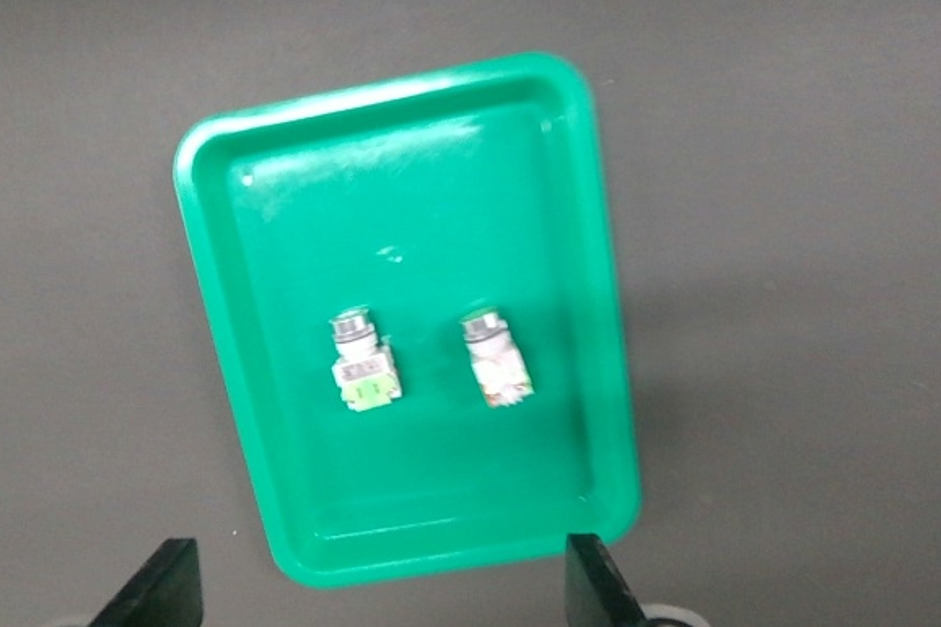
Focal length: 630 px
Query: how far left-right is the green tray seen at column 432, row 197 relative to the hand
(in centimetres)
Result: 1.5 cm right.
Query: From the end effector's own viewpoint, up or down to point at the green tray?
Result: Up.
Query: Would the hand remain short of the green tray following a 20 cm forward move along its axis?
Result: Yes.
